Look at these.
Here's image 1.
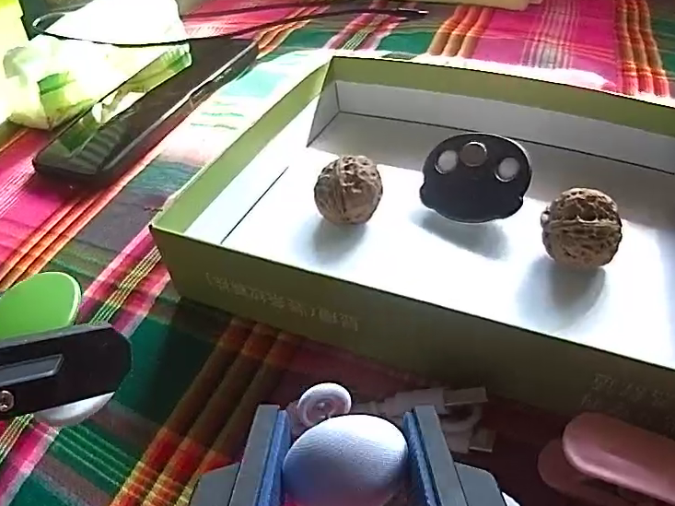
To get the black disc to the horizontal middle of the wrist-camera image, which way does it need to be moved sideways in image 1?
left
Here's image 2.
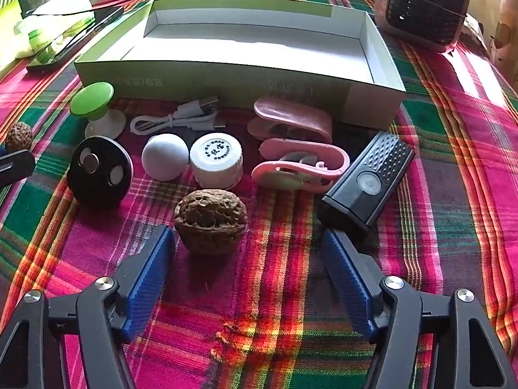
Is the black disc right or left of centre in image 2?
left
